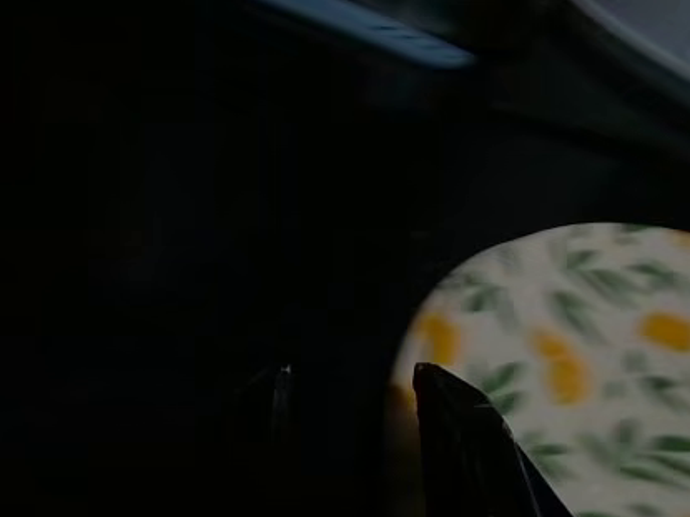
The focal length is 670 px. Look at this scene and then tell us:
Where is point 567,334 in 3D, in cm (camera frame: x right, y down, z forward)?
(5.8, 2.0, 17.7)

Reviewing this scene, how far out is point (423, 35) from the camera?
29.7 centimetres

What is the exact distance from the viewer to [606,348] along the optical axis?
18.0 centimetres

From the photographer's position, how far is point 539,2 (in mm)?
329

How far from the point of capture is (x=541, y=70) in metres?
0.327

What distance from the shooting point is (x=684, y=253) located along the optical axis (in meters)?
0.208

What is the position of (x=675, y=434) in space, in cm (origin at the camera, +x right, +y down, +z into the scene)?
(8.1, 4.4, 16.5)

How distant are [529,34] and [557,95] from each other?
5.6cm

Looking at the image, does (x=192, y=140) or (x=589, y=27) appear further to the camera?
(x=589, y=27)

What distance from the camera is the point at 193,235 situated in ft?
0.547

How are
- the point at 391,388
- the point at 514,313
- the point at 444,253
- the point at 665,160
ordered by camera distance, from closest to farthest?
the point at 391,388
the point at 514,313
the point at 444,253
the point at 665,160

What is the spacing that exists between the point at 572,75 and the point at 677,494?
23.8 centimetres

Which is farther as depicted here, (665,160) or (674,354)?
(665,160)

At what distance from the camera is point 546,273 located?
18.9cm

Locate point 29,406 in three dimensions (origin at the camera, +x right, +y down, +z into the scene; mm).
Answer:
(-59, 27, 118)

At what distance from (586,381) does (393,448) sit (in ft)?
0.215

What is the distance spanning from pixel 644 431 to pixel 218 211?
0.396 feet

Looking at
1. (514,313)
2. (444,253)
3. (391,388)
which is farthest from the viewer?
(444,253)

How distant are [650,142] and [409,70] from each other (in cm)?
12.0

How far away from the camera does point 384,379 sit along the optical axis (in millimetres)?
151

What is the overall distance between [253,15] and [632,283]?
171 millimetres

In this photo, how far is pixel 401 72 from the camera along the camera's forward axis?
0.274 meters
